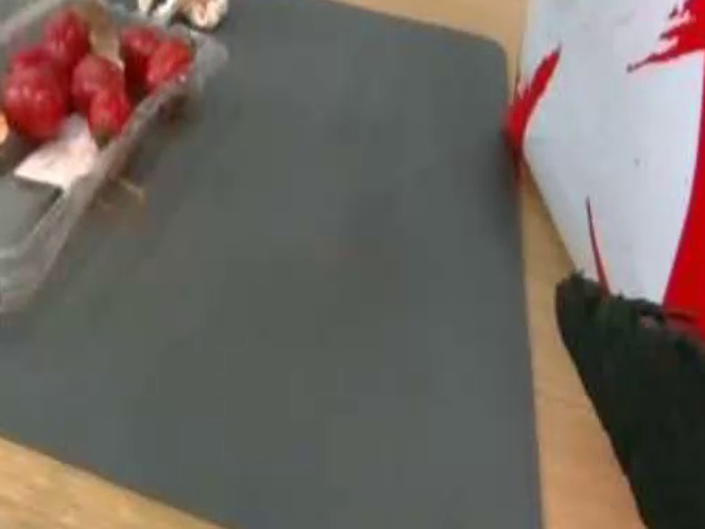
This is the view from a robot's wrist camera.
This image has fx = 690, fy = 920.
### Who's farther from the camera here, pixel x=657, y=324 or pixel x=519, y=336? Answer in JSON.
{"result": "pixel x=519, y=336"}

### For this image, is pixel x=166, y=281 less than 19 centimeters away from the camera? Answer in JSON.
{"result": false}

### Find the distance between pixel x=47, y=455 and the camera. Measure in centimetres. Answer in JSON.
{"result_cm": 20.8}

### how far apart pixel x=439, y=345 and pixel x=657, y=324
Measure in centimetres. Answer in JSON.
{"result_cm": 17.7}

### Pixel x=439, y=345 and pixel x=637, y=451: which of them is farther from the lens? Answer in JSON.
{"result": "pixel x=439, y=345"}

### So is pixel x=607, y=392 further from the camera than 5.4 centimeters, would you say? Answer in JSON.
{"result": true}

